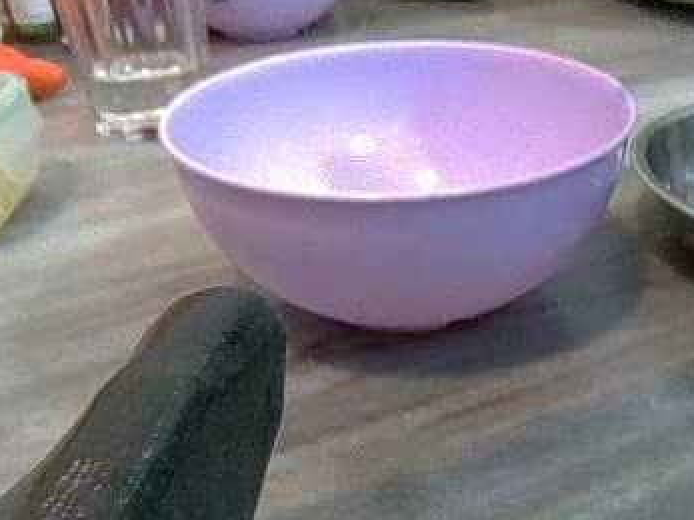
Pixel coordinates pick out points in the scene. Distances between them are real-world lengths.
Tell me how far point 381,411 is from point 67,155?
0.25 meters

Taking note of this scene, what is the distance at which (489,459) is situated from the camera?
0.19 meters

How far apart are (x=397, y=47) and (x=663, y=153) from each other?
0.11 metres

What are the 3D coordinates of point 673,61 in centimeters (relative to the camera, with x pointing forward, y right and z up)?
(48.4, 20.3, 12.5)

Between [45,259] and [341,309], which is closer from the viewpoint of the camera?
[341,309]

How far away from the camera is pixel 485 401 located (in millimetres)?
212

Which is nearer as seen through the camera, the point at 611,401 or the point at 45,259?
the point at 611,401

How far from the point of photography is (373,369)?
0.23 m

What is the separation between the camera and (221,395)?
7.7 centimetres

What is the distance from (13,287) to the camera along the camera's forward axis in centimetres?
29.1

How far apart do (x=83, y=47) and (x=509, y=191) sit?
27.6 cm

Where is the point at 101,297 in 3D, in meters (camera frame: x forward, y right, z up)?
(0.281, -0.080, -0.012)

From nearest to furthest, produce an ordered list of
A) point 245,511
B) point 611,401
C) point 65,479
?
point 65,479 < point 245,511 < point 611,401

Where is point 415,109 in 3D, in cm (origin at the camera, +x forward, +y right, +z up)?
(30.3, 2.6, 5.6)

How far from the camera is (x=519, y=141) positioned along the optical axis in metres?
0.28

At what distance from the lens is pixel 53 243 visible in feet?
1.05

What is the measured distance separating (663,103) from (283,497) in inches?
12.76

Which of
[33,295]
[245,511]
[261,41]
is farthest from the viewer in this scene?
[261,41]

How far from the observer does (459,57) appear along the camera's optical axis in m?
0.30

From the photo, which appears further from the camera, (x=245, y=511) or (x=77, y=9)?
(x=77, y=9)

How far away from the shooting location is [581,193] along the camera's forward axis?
0.20m

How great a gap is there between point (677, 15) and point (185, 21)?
377 mm
